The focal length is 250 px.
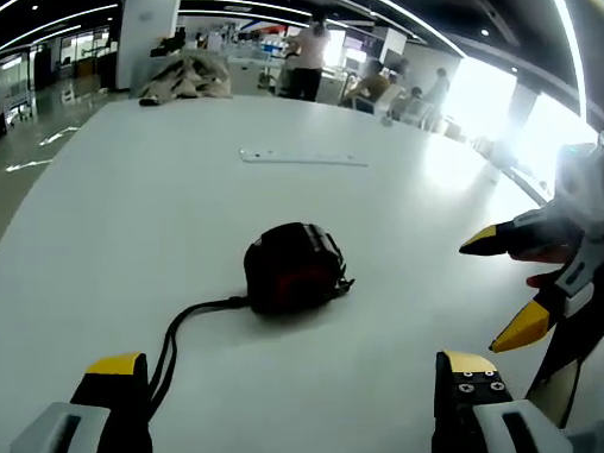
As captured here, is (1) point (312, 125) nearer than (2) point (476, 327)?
No

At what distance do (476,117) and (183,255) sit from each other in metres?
5.795

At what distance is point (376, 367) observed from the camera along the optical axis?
0.210 meters

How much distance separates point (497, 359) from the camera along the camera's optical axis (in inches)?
9.07

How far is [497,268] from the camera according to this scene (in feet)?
1.295

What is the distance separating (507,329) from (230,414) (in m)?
0.230

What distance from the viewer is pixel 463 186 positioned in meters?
0.713

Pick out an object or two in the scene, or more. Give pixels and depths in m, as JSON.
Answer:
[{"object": "tape measure", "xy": [293, 266], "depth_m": 0.194}]

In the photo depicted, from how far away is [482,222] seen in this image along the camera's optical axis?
0.536 m

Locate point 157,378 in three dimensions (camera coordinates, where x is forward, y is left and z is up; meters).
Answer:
(0.155, 0.119, -0.124)

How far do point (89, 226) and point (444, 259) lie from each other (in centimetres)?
53.5

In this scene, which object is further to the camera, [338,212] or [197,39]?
[197,39]

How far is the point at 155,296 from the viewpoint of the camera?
0.215 metres

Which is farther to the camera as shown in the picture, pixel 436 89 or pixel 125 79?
pixel 125 79

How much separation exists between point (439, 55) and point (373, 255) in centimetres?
675.1

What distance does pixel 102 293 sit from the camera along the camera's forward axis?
0.196 m

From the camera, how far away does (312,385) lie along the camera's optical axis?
187 mm

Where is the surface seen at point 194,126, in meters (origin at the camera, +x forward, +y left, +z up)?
(0.552, 0.266, 0.248)
